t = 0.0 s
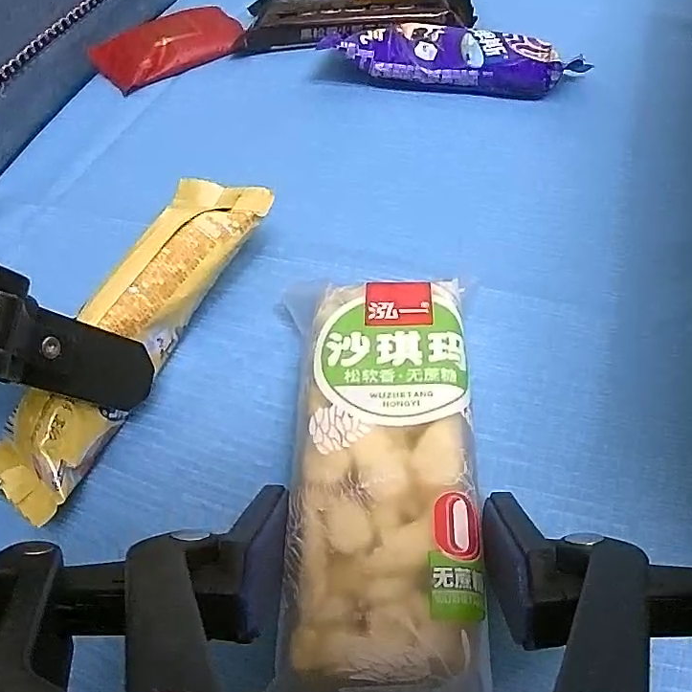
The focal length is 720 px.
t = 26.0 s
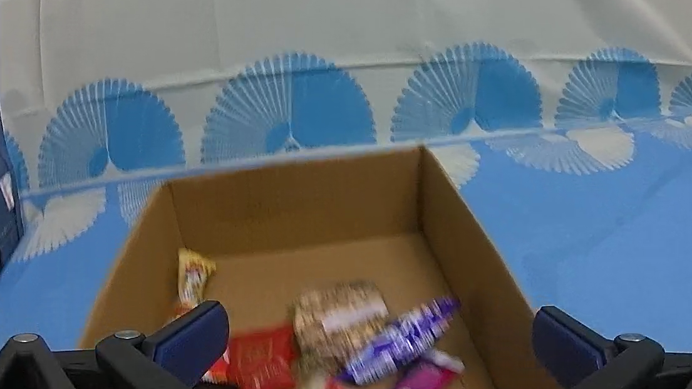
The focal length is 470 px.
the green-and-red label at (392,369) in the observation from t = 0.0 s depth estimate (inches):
6
